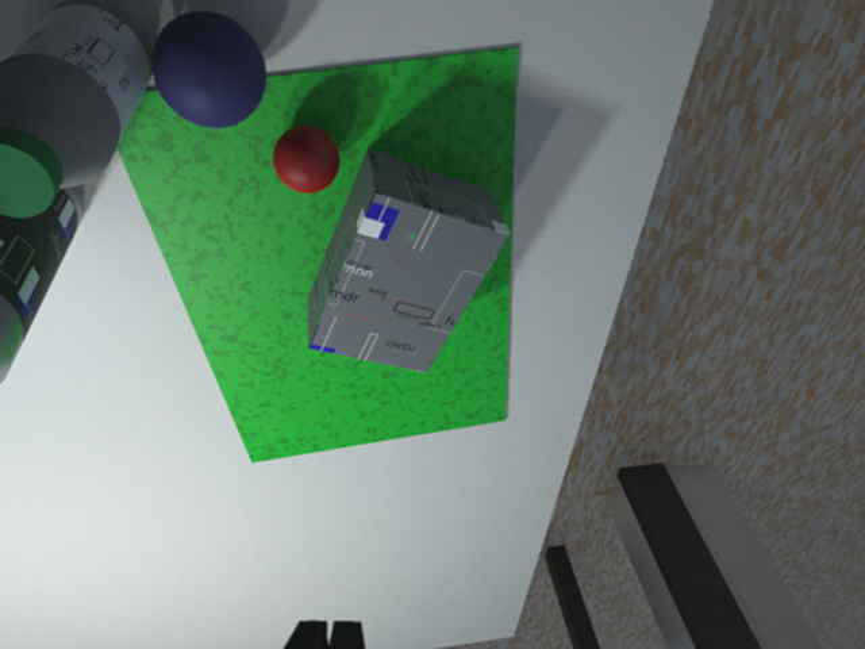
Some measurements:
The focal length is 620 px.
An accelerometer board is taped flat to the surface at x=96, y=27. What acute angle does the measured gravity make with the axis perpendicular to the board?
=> 90 degrees
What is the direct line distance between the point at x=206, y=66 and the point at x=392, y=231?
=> 132 mm
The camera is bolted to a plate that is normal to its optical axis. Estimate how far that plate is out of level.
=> 42 degrees
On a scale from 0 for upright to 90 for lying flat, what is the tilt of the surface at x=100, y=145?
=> 25 degrees
